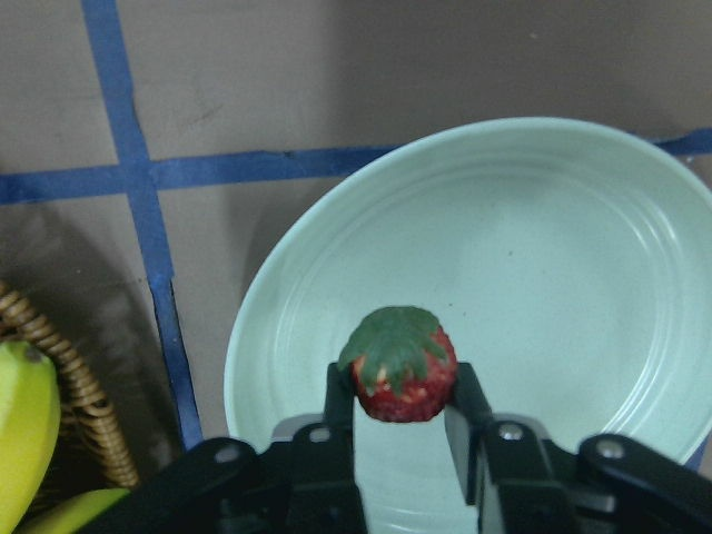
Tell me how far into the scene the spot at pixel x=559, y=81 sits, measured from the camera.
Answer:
approx. 17.4 cm
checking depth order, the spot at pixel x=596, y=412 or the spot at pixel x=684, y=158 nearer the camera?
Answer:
the spot at pixel x=684, y=158
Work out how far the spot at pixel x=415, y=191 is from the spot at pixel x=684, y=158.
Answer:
approx. 10.5 cm
